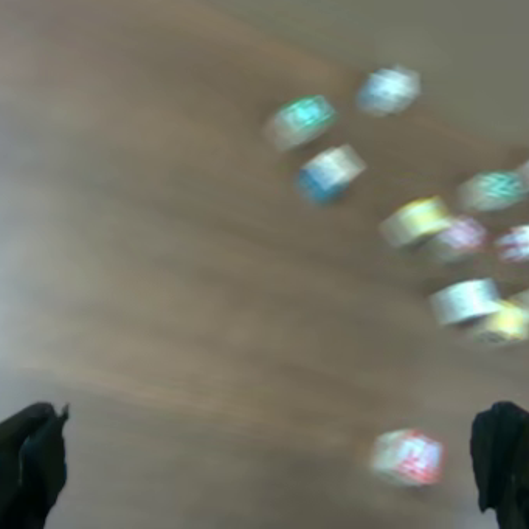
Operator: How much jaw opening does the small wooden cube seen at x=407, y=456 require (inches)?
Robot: ~1.6 inches
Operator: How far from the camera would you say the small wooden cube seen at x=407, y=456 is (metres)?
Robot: ~0.389 metres
